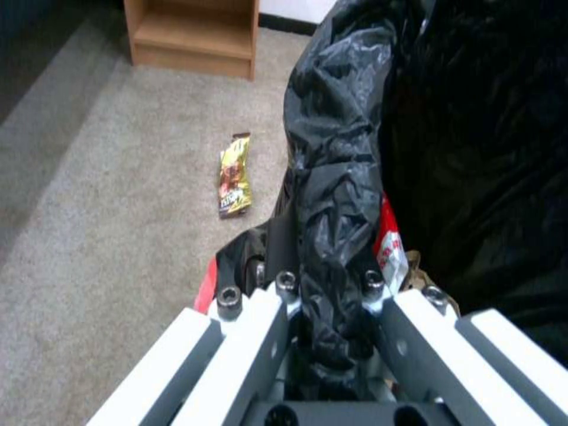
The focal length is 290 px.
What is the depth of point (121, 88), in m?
0.822
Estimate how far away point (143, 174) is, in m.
0.657
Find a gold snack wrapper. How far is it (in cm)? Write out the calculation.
Pixel: (235, 176)
Endpoints: (233, 138), (235, 214)
Apparent size = √((235 - 233)² + (214 - 138)²) = 76 px
True size ≈ 17.8 cm
Depth = focal length · true size / apparent size = 290 · 17.8 / 76 = 67.9 cm
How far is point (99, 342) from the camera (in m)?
0.446
